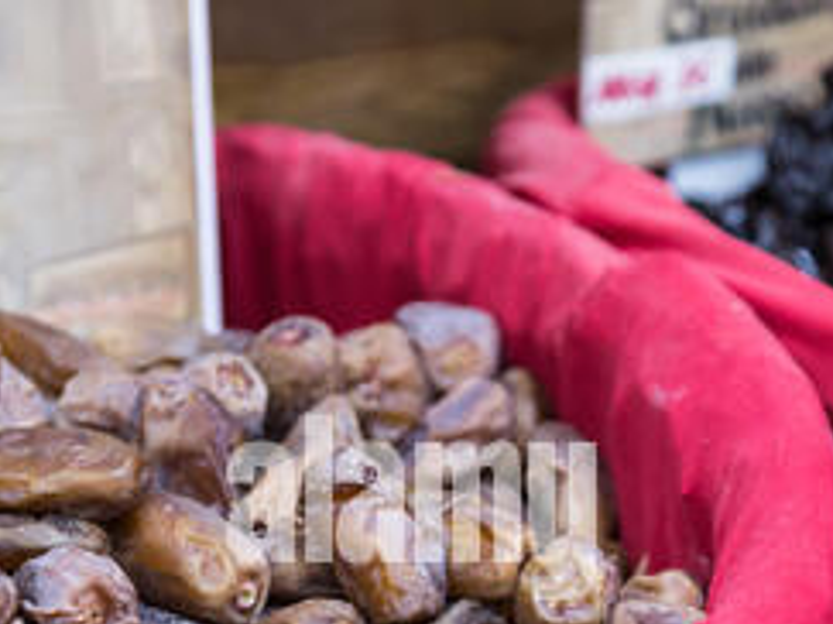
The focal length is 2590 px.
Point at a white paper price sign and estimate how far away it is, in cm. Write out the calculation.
Position in the image: (656, 80)
Edge pixels: (584, 97), (735, 63)
Span in the image = √((735 - 584)² + (97 - 63)²) = 155 px
Physical span ≈ 4.3 cm
Distance = focal length × physical span / span in the image = 2590 × 4.3 / 155 = 71.9 cm
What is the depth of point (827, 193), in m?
0.720
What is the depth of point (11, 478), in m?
0.514
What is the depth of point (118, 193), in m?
0.624
